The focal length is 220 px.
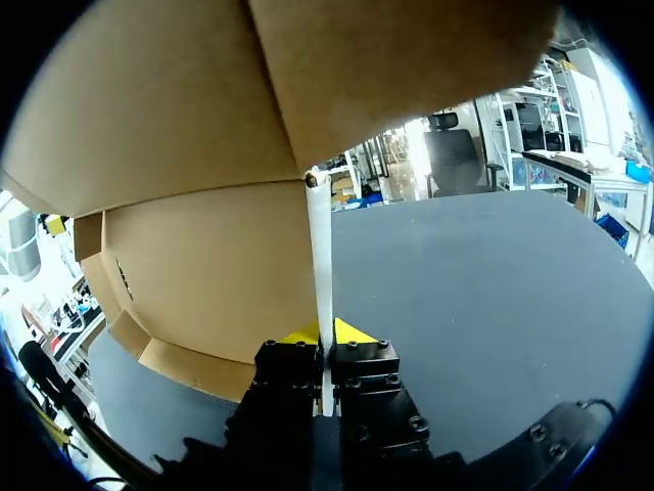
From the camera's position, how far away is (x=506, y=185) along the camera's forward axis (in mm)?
1906

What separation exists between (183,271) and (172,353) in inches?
4.09

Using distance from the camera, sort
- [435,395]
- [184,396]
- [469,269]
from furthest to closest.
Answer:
1. [469,269]
2. [184,396]
3. [435,395]

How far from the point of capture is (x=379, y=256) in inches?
12.78

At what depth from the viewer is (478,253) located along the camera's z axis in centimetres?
24.5

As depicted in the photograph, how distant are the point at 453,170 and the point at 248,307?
1844 mm

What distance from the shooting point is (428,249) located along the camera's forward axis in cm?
29.6

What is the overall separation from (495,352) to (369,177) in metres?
2.751

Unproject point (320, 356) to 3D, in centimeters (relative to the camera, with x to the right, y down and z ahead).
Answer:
(-0.4, 4.9, 8.7)

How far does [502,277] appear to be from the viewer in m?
0.188

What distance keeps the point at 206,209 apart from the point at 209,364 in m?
0.131

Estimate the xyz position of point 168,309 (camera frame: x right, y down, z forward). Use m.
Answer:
(-0.128, 0.051, 0.131)

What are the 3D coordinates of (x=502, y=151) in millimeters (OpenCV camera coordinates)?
(2222, -1202, 1896)

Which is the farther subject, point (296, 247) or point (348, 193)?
point (348, 193)

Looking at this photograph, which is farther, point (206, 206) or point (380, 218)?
point (380, 218)

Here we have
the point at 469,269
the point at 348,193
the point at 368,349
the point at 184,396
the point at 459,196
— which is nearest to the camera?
the point at 368,349

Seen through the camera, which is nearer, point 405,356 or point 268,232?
point 268,232

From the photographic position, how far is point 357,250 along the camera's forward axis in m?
0.365

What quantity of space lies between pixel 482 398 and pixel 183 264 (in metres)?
0.223

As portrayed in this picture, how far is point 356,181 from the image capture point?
2500 mm

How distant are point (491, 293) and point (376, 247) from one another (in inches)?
8.03

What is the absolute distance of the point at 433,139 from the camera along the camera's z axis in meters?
1.508

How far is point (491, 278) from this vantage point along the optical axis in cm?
19.6
